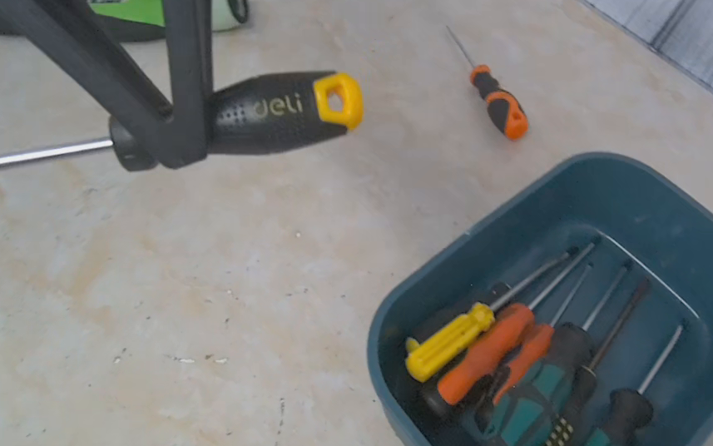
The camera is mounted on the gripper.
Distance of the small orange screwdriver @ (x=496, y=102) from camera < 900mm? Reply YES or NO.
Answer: YES
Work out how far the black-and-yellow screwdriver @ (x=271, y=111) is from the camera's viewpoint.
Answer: 7.6in
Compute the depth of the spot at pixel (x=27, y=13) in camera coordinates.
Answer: 6.4in
